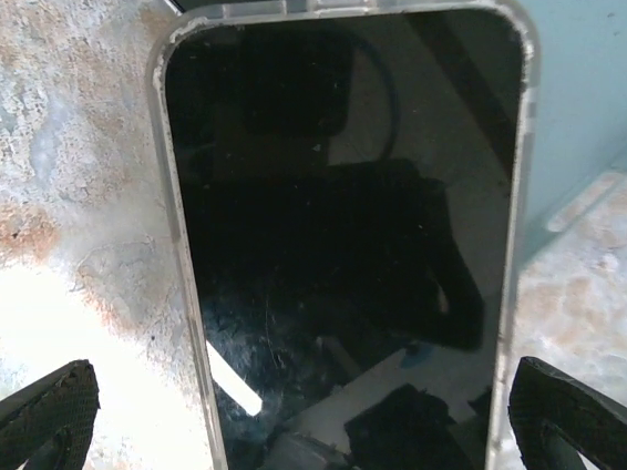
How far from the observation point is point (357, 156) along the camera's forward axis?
0.087 meters

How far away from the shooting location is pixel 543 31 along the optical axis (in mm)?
106

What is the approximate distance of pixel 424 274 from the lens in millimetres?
97

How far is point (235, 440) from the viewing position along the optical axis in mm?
105

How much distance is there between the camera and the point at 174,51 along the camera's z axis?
76mm

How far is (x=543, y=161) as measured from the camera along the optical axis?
0.375 ft

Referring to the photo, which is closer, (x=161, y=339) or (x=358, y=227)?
(x=358, y=227)

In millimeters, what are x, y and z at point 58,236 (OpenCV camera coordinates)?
(-61, 0, 101)

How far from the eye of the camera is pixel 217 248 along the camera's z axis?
8.8 cm

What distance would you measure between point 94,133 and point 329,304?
6.6 centimetres

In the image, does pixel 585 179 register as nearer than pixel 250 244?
No

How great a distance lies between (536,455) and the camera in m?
0.087

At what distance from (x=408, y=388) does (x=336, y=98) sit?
0.070 metres

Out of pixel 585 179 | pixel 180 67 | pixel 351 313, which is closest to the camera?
pixel 180 67

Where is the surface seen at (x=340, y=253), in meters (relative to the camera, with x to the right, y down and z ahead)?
(0.006, 0.004, 0.093)

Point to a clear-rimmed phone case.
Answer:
(343,187)

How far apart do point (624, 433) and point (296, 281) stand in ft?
0.197
